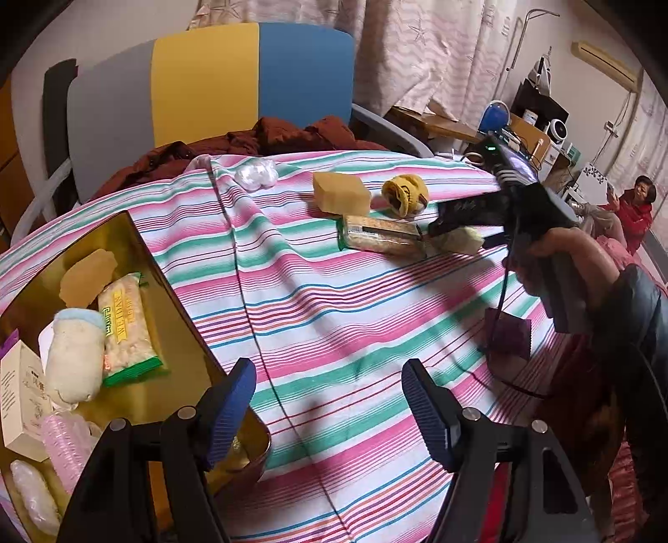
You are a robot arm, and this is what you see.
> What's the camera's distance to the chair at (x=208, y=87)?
57.9 cm.
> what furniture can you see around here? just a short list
an office-style chair, a bed or table under a striped cloth, a wooden desk
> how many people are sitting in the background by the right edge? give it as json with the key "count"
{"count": 1}
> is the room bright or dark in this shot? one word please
bright
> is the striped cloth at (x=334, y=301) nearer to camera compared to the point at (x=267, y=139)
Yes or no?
yes
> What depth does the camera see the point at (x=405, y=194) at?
Maybe 31.7 cm.
